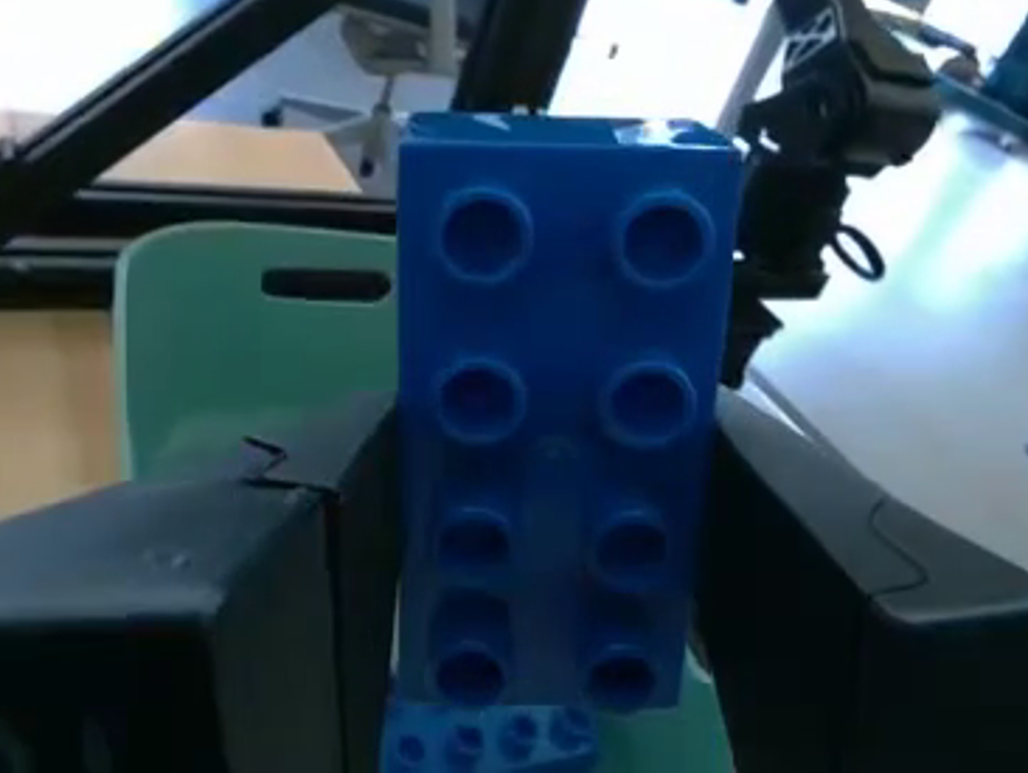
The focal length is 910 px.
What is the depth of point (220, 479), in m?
0.07
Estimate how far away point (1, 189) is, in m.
0.32
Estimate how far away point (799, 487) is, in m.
0.08
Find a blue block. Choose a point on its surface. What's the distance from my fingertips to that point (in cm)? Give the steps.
Where the fingertips would meet: pixel (534, 434), depth ≈ 11.0 cm
Blue block: pixel (563, 212), depth ≈ 8.5 cm
Ahead = object depth - fingertip depth = 8.5 - 11.0 = -2.5 cm
Right of the fingertips ≈ 0.0 cm
Down from the fingertips ≈ -2.5 cm
Straight-line distance = √(ahead² + right² + down²) = √((-2.5)² + 0.0² + (-2.5)²) = 3.5 cm
